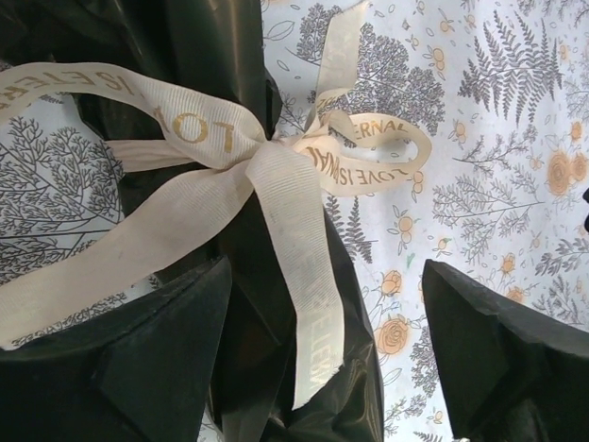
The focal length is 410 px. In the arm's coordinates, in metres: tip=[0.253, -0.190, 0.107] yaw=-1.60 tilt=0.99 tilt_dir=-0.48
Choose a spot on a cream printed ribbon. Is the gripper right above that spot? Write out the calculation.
Cream printed ribbon: at (290, 167)
Going straight down, the gripper lands at: (317, 268)
Offset right in the picture ≈ -0.015 m
Offset up in the picture ≈ 0.037 m
Picture right, in the arm's axes = (cos(yaw), sin(yaw)) = (cos(-1.60), sin(-1.60)) = (-0.029, -1.000)
Picture up, in the arm's axes = (-sin(yaw), cos(yaw)) = (1.000, -0.029)
Move = offset right · picture right + offset up · picture up = -0.015 · (-0.029, -1.000) + 0.037 · (1.000, -0.029) = (0.037, 0.014) m
Goal = tip + move = (0.253, -0.190) + (0.037, 0.014) = (0.290, -0.176) m
Distance to move = √(0.037² + 0.014²) = 0.040 m
Lined up (within 0.02 m)? 0.040 ≥ 0.02, so no
